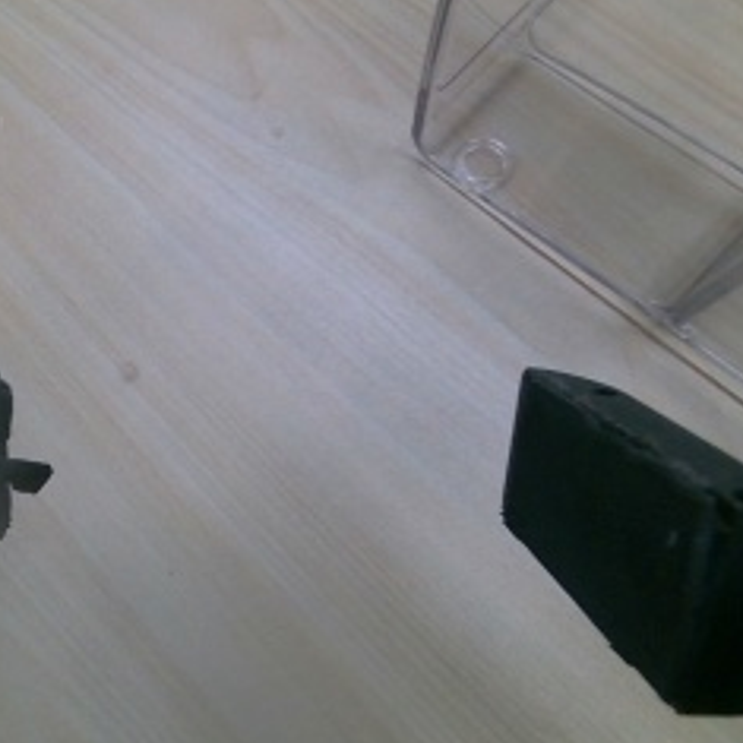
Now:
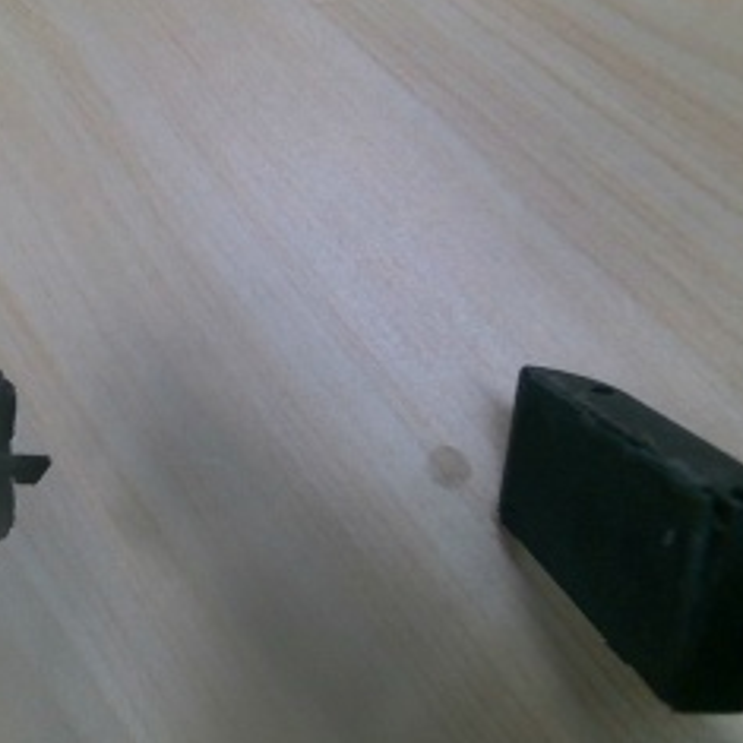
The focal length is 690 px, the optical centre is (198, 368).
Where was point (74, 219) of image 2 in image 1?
out of view
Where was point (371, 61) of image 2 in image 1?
[84, 150]
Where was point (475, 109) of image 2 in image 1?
[140, 174]
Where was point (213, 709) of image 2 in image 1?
[19, 520]
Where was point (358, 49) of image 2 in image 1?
[77, 143]
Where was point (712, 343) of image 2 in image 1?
[255, 291]
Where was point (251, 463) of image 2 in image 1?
[30, 388]
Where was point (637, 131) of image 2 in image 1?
[220, 180]
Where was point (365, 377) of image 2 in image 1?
[87, 333]
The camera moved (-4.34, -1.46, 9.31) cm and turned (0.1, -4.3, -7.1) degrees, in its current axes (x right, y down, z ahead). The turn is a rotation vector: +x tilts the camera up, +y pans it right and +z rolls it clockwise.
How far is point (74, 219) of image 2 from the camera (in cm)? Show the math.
Same point in image 1: out of view, so can't triangulate
Depth ≈ 13.5 cm
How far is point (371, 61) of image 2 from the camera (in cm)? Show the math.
Same point in image 1: (84, 150)
Lens distortion: small
Corrected for the turn = (84, 150) rotated by (-0.1, 4.3, 7.1) degrees = (164, 144)
Disparity in x = 164 − 371 = -207 px
Pixels from centre = 164 − 198 = -34 px
Depth = (focal length × move right − pixels from centre × move ahead) / disparity = (690 × (-4.34) − (-34) × 9.31) / (-207) = (-2994.6 − (-316.54)) / (-207) = -2678.06 / (-207) = 12.9 cm
